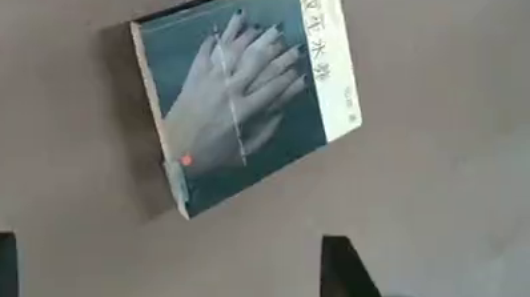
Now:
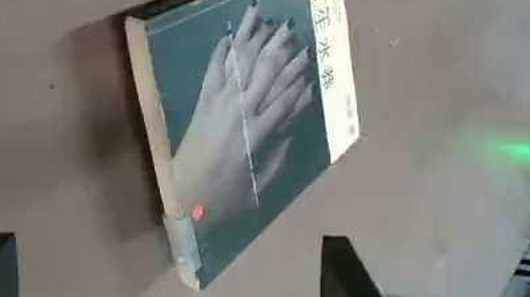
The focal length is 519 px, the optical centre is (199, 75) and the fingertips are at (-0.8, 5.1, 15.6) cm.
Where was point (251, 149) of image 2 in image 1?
[238, 121]
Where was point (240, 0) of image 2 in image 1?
[228, 9]
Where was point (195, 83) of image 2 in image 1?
[183, 69]
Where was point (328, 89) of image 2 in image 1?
[323, 81]
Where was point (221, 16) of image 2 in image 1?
[209, 21]
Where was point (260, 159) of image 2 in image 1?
[247, 129]
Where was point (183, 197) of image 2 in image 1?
[172, 148]
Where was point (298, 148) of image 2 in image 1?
[290, 125]
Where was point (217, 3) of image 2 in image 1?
[206, 11]
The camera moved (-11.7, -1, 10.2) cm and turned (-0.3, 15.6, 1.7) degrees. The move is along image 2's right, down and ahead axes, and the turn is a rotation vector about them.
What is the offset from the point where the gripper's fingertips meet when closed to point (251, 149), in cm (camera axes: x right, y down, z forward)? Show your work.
Same point in image 1: (238, 121)
Lens distortion: small
Corrected for the turn = (238, 121) rotated by (0.3, -15.6, -1.7) degrees = (97, 120)
Parallax in x = 97 - 251 = -154 px
Pixels from centre = 97 - 199 = -102 px
Depth = (focal length * move right - pixels from centre * move ahead) / parallax = (519 * (-11.7) - (-102) * 10.2) / (-154) = (-6072.3 - (-1040.4)) / (-154) = -5031.9 / (-154) = 32.7 cm
Right of the camera = (x - centre x) * depth / focal length = (251 - 199) * 32.7 / 519 = 3.3 cm
Down from the camera = (y - centre y) * depth / focal length = (149 - 75) * 32.7 / 519 = 4.7 cm
Offset = (right, down, depth) - fingertips = (3.3, 4.7, 32.7) - (-0.8, 5.1, 15.6) = (4.1, -0.4, 17.1) cm
Between the fingers? no
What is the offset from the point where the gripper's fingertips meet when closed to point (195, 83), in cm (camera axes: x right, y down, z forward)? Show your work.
Same point in image 1: (183, 69)
Lens distortion: small
Corrected for the turn = (183, 69) rotated by (0.3, -15.6, -1.7) degrees = (36, 69)
Parallax in x = 36 - 195 = -159 px
Pixels from centre = 36 - 199 = -163 px
Depth = (focal length * move right - pixels from centre * move ahead) / parallax = (519 * (-11.7) - (-163) * 10.2) / (-159) = (-6072.3 - (-1662.6)) / (-159) = -4409.7 / (-159) = 27.7 cm
Right of the camera = (x - centre x) * depth / focal length = (195 - 199) * 27.7 / 519 = -0.2 cm
Down from the camera = (y - centre y) * depth / focal length = (83 - 75) * 27.7 / 519 = 0.4 cm
Offset = (right, down, depth) - fingertips = (-0.2, 0.4, 27.7) - (-0.8, 5.1, 15.6) = (0.6, -4.7, 12.1) cm
Between the fingers? no
